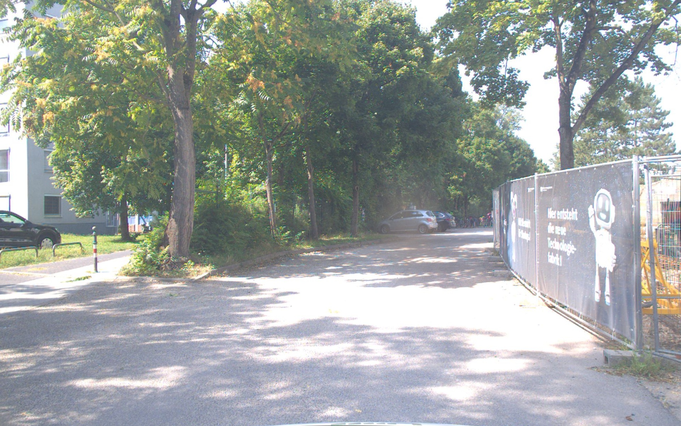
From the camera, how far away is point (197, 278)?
12.0 meters

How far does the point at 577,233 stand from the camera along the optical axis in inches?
295

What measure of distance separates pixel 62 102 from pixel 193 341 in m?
8.01

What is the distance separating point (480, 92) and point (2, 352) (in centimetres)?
1443

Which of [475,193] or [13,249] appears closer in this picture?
[13,249]

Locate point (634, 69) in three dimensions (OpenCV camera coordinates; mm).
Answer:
(7497, -3457, 14886)

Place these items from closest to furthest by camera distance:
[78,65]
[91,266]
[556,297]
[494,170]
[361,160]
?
[556,297]
[78,65]
[91,266]
[361,160]
[494,170]

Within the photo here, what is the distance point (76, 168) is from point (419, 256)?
55.0 feet

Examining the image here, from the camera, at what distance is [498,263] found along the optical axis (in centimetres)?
1501

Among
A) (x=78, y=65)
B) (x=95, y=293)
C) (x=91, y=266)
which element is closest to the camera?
(x=95, y=293)

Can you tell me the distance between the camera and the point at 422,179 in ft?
147

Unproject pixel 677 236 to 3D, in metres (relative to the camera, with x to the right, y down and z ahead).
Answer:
(9.04, 0.71, 15.59)

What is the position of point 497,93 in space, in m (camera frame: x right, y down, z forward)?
(4.65, -3.39, 17.55)

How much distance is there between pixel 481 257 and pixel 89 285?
34.6 ft

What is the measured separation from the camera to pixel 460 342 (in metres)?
6.73

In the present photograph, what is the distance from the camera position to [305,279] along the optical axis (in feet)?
41.3

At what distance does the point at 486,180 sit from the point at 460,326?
57.9 m

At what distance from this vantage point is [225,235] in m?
15.5

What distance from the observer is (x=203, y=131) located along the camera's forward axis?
49.8 feet

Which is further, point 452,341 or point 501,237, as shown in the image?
point 501,237

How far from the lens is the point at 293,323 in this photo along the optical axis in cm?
795

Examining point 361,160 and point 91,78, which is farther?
point 361,160

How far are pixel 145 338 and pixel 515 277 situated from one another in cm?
788
